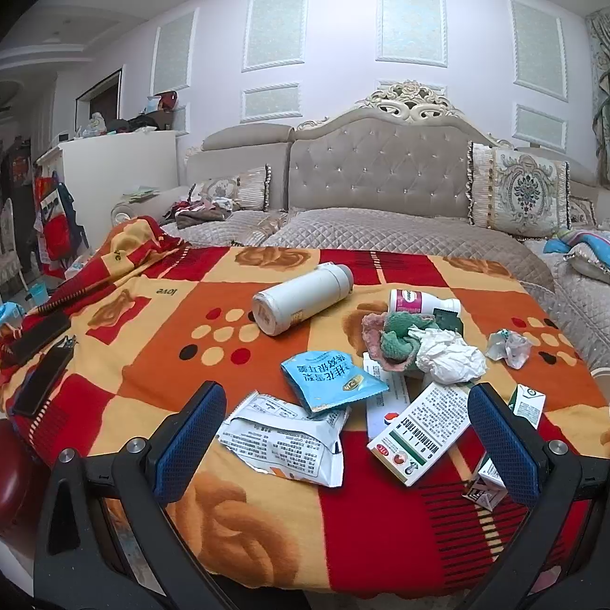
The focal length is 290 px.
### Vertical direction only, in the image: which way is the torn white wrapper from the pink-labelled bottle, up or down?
Down.

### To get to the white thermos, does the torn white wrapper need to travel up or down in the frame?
Up.

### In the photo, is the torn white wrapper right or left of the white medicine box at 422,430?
Left.

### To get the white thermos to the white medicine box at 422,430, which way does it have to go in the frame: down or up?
Down.

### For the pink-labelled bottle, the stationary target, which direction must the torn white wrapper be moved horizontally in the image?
Right.

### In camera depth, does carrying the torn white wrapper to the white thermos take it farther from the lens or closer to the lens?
Farther.

